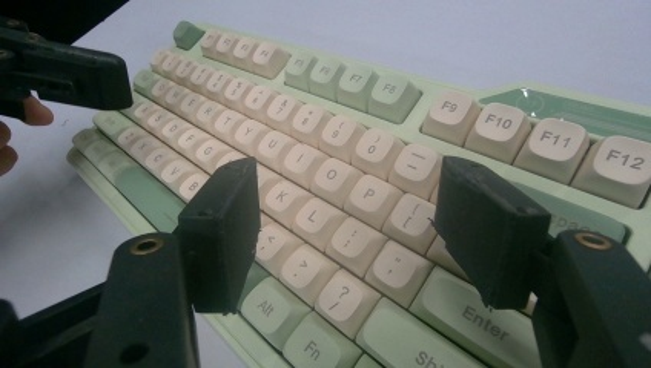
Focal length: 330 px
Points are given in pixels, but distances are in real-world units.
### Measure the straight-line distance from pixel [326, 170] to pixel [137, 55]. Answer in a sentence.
From pixel [326, 170] to pixel [137, 55] it is 27.8cm.

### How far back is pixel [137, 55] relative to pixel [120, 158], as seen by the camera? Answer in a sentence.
Pixel [137, 55] is more remote from the camera than pixel [120, 158] by 12.1cm.

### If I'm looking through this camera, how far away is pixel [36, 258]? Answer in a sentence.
Seen from the camera, pixel [36, 258] lies at a depth of 21.2cm.

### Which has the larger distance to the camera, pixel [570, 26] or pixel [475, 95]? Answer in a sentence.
In terms of distance to the camera, between pixel [570, 26] and pixel [475, 95] the larger belongs to pixel [570, 26].

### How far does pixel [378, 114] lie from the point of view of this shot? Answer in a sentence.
Pixel [378, 114] sits 15.1cm from the camera.

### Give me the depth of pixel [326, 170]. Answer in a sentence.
The range from the camera to pixel [326, 170] is 14.2cm.

